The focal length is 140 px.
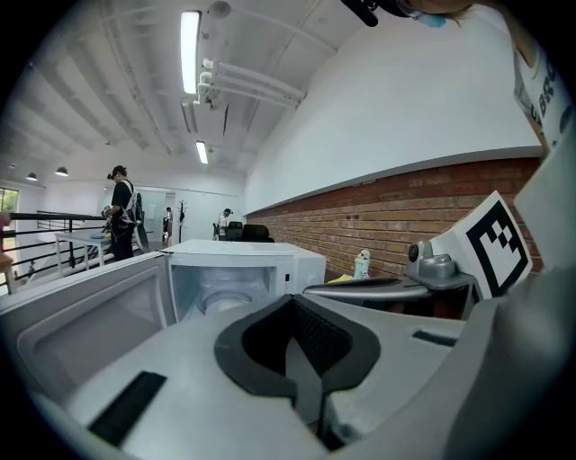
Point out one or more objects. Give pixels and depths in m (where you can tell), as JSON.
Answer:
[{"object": "railing", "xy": [76, 216]}, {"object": "plate", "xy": [221, 301], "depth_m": 0.401}]

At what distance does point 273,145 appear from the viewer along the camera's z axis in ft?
7.396

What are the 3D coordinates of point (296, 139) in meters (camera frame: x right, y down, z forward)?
(0.092, -1.065, 1.477)

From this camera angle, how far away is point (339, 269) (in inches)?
39.48

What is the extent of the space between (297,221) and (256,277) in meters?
1.083

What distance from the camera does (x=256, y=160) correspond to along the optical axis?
337.8 centimetres

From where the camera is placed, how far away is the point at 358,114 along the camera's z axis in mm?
706

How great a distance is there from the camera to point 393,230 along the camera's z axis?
0.662m

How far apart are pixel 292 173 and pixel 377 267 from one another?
4.198 ft

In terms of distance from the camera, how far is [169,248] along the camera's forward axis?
0.974ft

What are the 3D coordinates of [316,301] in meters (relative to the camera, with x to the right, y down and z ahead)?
(0.020, 0.054, 0.092)

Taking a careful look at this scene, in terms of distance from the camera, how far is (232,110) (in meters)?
1.970

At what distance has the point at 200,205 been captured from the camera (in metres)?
4.019

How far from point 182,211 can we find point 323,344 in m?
5.048

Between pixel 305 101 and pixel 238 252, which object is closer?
pixel 238 252

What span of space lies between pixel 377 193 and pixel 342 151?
38.6 centimetres

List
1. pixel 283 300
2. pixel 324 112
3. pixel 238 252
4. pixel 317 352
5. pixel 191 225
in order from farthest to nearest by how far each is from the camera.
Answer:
pixel 191 225
pixel 324 112
pixel 238 252
pixel 283 300
pixel 317 352

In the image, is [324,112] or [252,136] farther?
[252,136]
